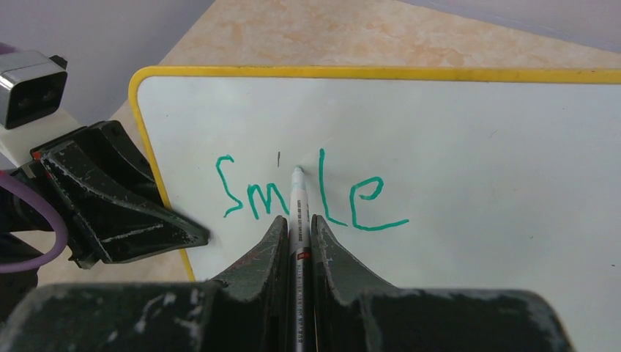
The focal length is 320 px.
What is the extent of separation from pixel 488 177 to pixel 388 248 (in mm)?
77

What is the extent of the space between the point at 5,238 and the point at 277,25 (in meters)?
0.477

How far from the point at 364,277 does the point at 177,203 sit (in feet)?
0.674

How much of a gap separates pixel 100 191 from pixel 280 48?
39.7 cm

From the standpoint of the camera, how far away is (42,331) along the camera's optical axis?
0.030 metres

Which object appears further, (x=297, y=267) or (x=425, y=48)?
(x=425, y=48)

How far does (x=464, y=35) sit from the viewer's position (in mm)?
465

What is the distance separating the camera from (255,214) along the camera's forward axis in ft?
0.761

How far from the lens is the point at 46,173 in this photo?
214 mm

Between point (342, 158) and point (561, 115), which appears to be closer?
point (561, 115)

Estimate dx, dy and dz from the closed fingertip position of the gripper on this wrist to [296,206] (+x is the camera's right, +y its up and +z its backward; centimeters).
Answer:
(-0.3, 0.7, 0.0)

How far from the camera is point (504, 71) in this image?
5.73 inches

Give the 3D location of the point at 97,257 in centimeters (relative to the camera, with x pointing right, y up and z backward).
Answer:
(-16.7, -6.2, -24.6)

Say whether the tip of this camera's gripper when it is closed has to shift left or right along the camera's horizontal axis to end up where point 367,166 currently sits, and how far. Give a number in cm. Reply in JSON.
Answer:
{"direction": "right", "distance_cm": 3.8}

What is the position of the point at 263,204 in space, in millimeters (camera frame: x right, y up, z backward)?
(-33, -19, -225)

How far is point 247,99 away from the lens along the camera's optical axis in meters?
0.188

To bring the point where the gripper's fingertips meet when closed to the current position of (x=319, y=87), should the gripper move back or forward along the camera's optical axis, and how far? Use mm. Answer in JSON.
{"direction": "forward", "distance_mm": 24}

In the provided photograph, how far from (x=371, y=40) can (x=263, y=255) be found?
0.481 m

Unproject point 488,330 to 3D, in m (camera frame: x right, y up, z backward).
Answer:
(0.017, -0.015, -0.030)

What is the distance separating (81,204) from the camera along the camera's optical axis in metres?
0.226

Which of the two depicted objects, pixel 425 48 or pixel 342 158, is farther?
pixel 425 48

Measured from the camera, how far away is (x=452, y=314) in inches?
1.22

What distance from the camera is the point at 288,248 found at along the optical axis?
0.119m

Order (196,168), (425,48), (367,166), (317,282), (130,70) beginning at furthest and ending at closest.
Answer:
(130,70) > (425,48) > (196,168) > (367,166) > (317,282)

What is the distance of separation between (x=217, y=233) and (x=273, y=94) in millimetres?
128

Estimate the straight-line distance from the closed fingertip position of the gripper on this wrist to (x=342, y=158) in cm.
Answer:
5.7

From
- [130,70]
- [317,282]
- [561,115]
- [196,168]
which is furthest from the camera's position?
[130,70]
